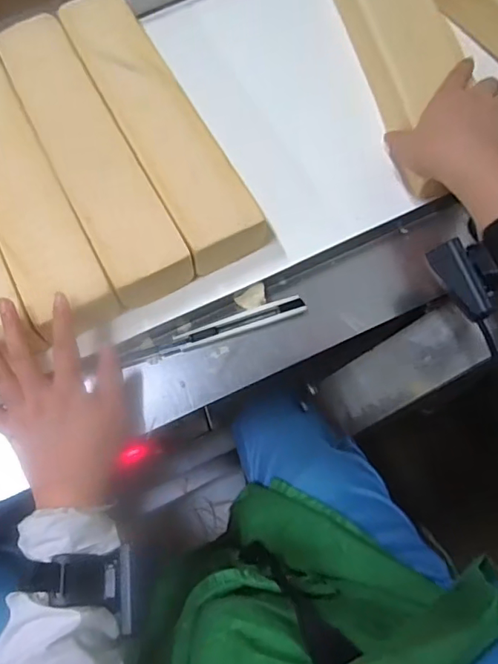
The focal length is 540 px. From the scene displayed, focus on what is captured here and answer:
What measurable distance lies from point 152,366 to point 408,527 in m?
0.384

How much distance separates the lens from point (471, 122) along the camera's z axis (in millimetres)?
488

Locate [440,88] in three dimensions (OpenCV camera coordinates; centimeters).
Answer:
(17.4, -22.4, 51.4)

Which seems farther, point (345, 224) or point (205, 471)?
point (205, 471)

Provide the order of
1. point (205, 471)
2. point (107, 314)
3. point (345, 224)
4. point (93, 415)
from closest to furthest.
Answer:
1. point (93, 415)
2. point (107, 314)
3. point (345, 224)
4. point (205, 471)

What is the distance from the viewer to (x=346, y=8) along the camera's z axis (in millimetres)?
627

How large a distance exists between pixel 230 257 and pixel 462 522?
0.841m

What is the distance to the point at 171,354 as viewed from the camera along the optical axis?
48.9cm

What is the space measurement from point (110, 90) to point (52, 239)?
0.174 meters

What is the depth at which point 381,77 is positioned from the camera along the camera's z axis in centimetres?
57.8

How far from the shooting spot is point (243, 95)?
0.619 m

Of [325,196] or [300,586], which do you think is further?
[325,196]

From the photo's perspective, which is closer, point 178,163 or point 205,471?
point 178,163

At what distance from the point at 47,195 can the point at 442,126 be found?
36.0cm

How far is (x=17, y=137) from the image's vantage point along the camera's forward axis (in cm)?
52.2

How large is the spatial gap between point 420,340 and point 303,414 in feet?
0.639

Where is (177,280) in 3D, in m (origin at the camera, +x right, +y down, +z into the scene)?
(-0.070, -0.049, 0.507)

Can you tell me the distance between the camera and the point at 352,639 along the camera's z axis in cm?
40.4

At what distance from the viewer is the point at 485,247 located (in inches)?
17.72

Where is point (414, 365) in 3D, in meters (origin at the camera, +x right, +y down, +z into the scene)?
(0.181, 0.037, 0.608)

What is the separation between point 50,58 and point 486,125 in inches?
17.18

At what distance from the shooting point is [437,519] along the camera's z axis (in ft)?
3.694

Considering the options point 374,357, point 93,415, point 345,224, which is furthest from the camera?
point 374,357
